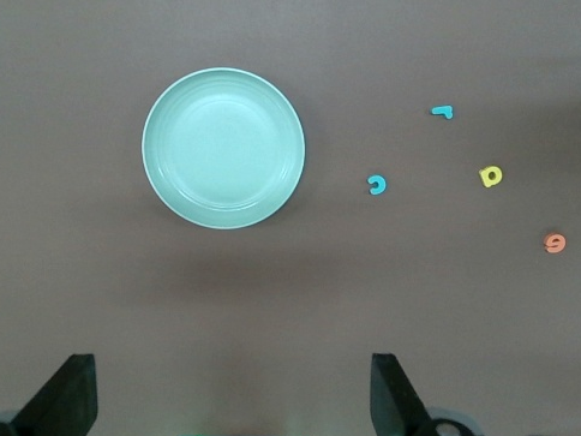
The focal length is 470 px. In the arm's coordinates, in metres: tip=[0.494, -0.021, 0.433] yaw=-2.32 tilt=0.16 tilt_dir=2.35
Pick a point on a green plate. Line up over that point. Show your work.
Green plate: at (225, 147)
Where the gripper would land: (258, 152)
Gap right in the image ≈ -0.042 m
Gap up in the image ≈ 0.007 m
Image right, in the arm's axes = (cos(yaw), sin(yaw)) = (cos(-2.32), sin(-2.32)) = (-0.681, -0.732)
Image up, in the arm's axes = (-sin(yaw), cos(yaw)) = (0.732, -0.681)
Move = gap right · image right + gap up · image up = -0.042 · (-0.681, -0.732) + 0.007 · (0.732, -0.681) = (0.034, 0.026) m
New position = tip + move = (0.494, -0.021) + (0.034, 0.026) = (0.528, 0.005) m
Distance to move = √(0.034² + 0.026²) = 0.043 m
Lined up to begin with (within 0.02 m)? 0.043 ≥ 0.02, so no
